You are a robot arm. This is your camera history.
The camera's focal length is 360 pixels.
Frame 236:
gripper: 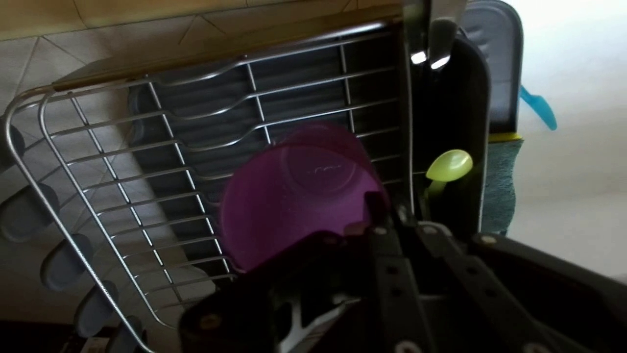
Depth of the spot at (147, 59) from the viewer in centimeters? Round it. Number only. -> 27
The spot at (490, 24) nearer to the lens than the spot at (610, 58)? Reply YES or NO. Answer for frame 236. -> YES
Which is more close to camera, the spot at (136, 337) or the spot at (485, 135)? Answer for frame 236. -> spot at (485, 135)
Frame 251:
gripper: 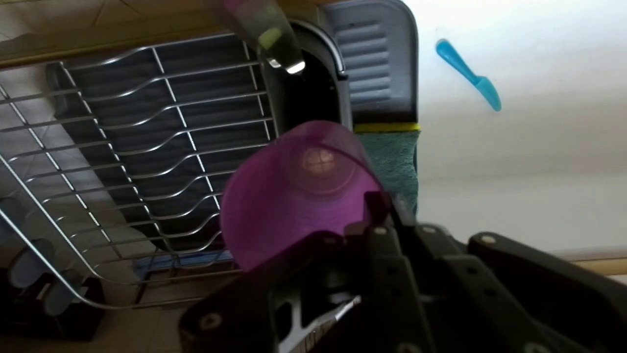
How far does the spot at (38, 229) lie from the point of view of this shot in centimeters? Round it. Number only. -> 41
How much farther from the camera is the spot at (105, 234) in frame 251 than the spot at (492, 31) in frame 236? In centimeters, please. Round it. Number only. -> 16
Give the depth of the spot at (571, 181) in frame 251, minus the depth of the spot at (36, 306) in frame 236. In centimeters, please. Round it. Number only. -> 20
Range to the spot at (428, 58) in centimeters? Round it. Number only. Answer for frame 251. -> 57
